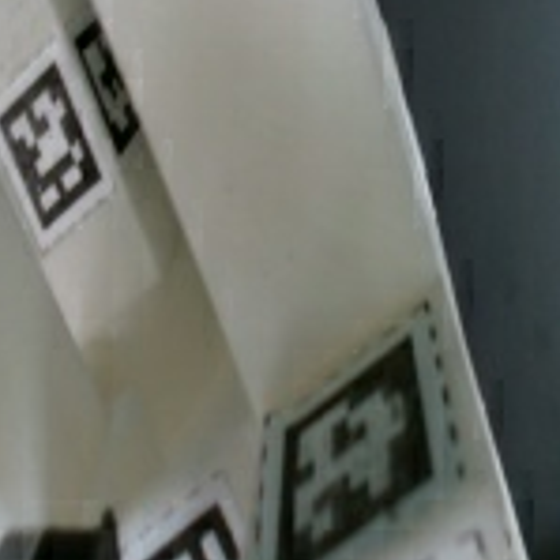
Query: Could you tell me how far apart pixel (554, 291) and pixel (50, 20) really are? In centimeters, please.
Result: Roughly 15.7 cm.
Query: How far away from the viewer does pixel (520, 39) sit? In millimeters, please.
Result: The camera is 173 mm from pixel (520, 39).
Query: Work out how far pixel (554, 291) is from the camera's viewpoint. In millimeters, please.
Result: The camera is 190 mm from pixel (554, 291).
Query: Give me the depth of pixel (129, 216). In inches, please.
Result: 6.4 in, roughly.
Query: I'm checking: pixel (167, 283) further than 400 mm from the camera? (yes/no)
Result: no
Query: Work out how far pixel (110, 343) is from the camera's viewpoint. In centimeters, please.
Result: I'd estimate 16.6 cm.
